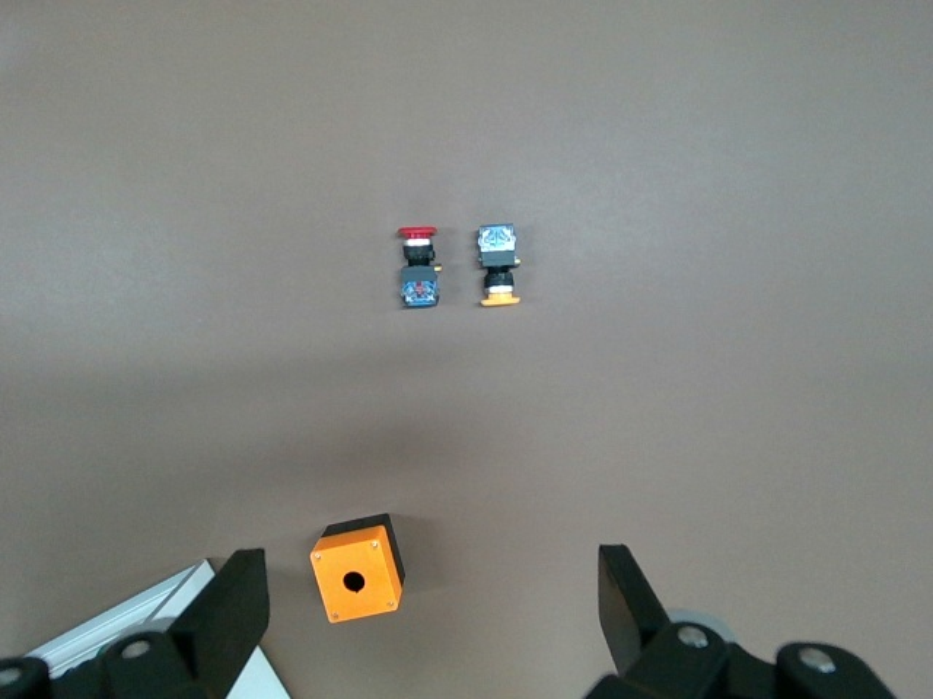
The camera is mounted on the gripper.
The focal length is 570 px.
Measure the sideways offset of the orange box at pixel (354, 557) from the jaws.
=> 0.099 m left
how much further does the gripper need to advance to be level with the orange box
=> approximately 0.371 m
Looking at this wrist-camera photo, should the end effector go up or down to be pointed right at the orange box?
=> down
